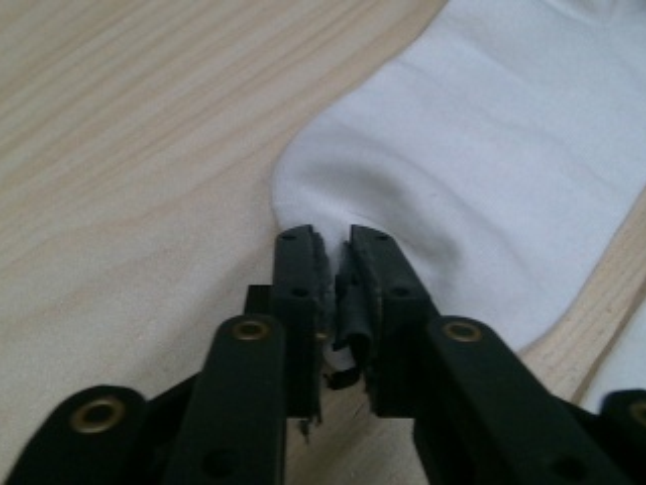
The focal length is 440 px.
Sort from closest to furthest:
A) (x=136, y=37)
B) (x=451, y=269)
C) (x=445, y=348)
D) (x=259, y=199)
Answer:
1. (x=445, y=348)
2. (x=451, y=269)
3. (x=259, y=199)
4. (x=136, y=37)

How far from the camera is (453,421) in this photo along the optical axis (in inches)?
2.43

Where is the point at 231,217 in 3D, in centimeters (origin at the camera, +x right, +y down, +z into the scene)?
(-2.6, -0.7, 12.0)

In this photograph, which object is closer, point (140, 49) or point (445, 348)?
point (445, 348)

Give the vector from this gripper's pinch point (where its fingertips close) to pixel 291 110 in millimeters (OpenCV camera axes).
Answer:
(-12, -48, 21)

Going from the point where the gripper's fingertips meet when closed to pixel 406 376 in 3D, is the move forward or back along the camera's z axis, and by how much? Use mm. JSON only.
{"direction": "back", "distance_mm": 37}

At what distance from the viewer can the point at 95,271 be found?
11.2 cm

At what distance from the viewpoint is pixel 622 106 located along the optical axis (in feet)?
0.466

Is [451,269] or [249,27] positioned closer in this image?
[451,269]

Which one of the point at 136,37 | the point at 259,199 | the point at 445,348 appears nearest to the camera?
the point at 445,348

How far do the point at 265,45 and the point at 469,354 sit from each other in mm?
119

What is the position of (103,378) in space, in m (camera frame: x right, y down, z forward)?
(-0.053, 0.033, 0.103)

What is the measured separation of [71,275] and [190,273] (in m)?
0.032

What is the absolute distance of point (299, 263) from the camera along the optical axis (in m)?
0.084

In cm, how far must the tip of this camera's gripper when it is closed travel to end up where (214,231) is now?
3.4

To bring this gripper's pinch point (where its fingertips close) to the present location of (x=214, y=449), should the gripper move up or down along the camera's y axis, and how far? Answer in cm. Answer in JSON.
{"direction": "down", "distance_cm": 1.6}

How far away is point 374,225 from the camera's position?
10.4cm

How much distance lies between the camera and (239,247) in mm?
117

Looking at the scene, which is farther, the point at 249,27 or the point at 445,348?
the point at 249,27

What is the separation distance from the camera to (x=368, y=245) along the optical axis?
93 millimetres

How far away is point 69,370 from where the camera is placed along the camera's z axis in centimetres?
10.3

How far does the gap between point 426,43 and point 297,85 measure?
4.5 cm

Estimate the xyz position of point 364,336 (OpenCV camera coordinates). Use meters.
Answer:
(0.007, 0.017, 0.079)

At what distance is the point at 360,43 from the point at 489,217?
7.8cm

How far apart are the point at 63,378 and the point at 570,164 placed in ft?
0.459

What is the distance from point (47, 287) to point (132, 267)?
0.022m

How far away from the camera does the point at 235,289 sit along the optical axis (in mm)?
113
